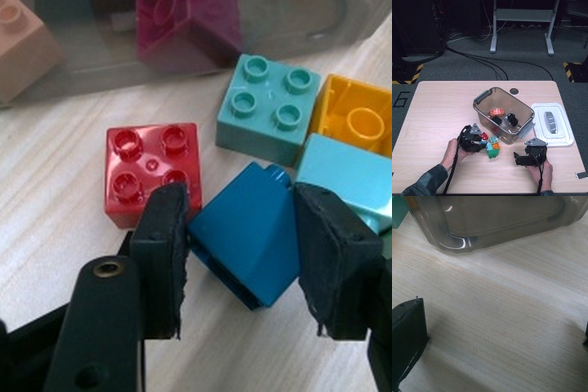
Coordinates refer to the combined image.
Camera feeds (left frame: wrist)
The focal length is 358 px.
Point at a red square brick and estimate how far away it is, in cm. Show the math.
Pixel: (145, 166)
Endpoints: (105, 179), (198, 173)
Apparent size = √((198 - 105)² + (179 - 173)²) = 93 px
Physical size ≈ 3.1 cm
Distance from the camera = focal length · physical size / apparent size = 358 · 3.1 / 93 = 11.9 cm
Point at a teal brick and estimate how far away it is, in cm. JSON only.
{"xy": [268, 109], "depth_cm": 12.9}
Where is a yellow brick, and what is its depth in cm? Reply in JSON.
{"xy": [361, 117], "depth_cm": 12.7}
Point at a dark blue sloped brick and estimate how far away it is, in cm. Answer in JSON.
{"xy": [248, 236], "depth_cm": 9.4}
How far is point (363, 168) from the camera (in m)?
0.107
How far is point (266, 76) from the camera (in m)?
0.131
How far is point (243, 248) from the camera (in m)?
0.092
